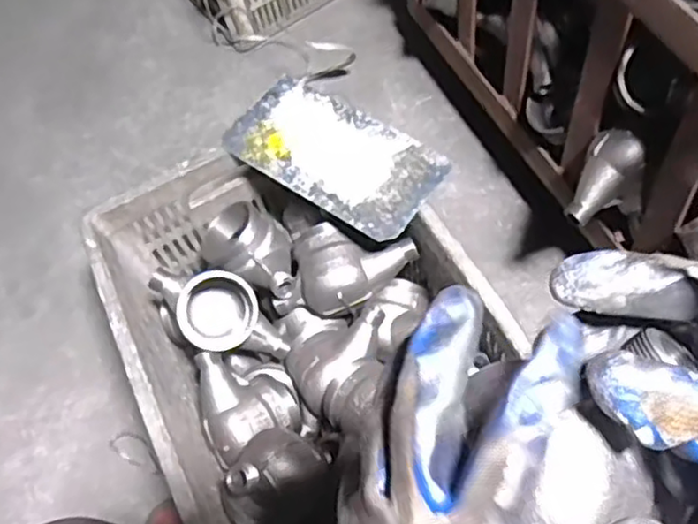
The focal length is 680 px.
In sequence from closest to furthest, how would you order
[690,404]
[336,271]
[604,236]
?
1. [690,404]
2. [336,271]
3. [604,236]

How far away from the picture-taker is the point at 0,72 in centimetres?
123.7

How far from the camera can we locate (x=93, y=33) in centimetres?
128.1

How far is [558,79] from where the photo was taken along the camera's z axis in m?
0.801

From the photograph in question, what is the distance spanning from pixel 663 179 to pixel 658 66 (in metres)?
0.104

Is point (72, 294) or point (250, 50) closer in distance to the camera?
point (72, 294)

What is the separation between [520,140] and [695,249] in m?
0.311

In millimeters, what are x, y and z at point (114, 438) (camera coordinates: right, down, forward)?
(-300, 226, 877)

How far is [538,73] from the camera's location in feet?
2.578

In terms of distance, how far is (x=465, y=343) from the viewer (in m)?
0.255

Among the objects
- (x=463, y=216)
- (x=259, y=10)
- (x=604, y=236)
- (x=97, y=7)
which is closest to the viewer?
(x=604, y=236)

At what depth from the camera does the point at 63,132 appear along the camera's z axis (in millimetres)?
1162

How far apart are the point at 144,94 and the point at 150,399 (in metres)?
0.733

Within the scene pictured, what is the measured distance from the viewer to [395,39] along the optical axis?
1177 mm

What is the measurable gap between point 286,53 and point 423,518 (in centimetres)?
106.5

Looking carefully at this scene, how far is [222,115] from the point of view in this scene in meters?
1.131

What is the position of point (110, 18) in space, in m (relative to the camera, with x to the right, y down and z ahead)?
(-0.447, -0.457, 1.292)

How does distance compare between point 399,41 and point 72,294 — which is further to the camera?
point 399,41

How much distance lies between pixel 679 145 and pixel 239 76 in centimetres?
78.2

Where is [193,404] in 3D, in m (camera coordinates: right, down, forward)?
(-0.169, 0.155, 0.743)

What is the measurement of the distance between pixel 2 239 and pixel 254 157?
0.553m

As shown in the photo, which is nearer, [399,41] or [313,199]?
[313,199]

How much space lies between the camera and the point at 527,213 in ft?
3.162
